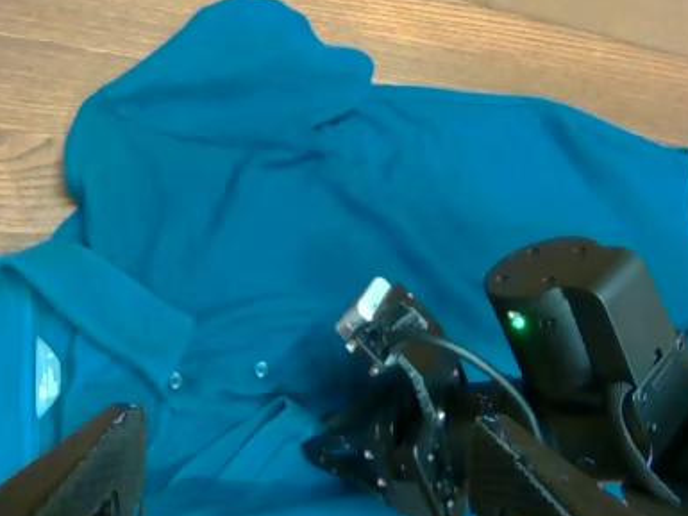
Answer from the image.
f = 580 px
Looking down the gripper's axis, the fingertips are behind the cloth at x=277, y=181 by 383 millimeters.
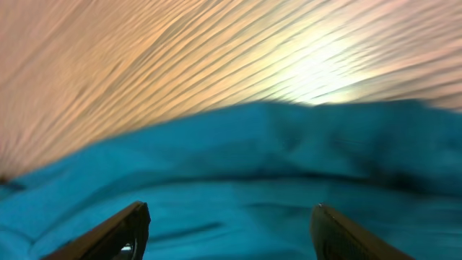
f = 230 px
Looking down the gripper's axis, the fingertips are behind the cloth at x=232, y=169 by 109 millimeters.
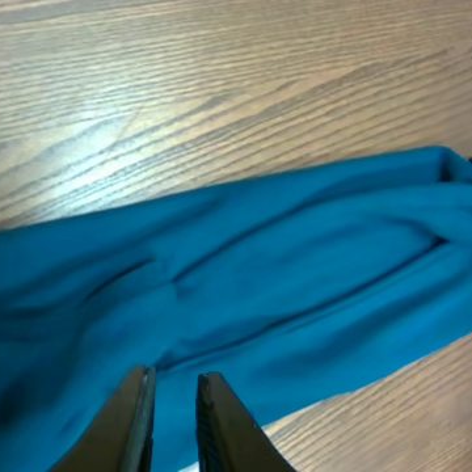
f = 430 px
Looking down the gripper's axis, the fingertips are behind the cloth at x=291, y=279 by 256 millimeters.
